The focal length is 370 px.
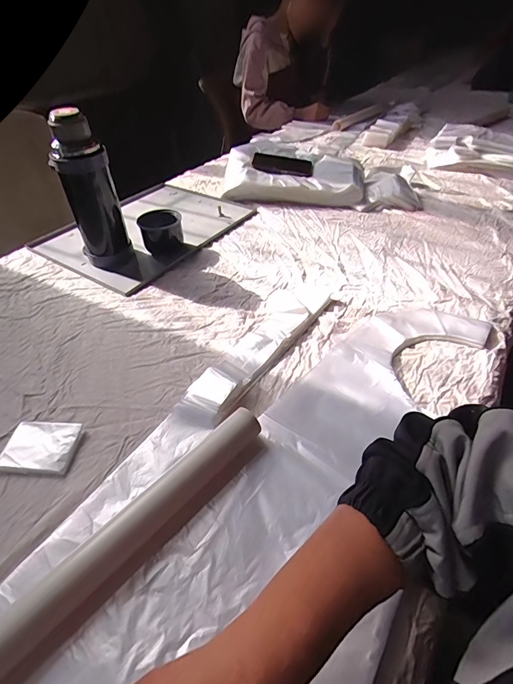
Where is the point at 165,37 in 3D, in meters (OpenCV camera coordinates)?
(-0.401, -1.348, 1.644)

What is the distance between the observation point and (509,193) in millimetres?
980

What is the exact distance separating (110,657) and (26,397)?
1.126 feet

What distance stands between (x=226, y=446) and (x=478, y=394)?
1.141 feet

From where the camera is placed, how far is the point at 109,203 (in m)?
0.72

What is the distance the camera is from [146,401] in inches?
20.11

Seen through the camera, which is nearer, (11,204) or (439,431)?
(439,431)

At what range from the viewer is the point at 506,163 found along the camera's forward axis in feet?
3.54

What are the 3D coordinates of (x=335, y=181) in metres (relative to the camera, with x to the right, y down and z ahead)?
(0.211, -0.428, 0.990)

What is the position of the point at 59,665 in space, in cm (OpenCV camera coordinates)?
(-16.2, 26.6, 30.5)

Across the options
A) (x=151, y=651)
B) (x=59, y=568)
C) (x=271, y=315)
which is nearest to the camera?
(x=151, y=651)

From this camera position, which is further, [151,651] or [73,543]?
[73,543]

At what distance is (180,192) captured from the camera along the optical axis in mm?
1028

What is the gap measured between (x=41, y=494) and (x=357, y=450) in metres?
0.37

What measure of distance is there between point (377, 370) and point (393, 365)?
0.04 meters

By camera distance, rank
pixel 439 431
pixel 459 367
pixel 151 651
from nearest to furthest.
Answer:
pixel 439 431
pixel 151 651
pixel 459 367

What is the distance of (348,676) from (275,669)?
0.13 metres

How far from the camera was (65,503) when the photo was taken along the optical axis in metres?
0.41

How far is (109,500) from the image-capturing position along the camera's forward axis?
0.41m

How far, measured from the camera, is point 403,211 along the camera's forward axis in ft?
2.95

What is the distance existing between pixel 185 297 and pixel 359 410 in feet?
1.22

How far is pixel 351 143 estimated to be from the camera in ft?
4.48

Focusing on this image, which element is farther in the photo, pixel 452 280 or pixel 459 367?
pixel 452 280
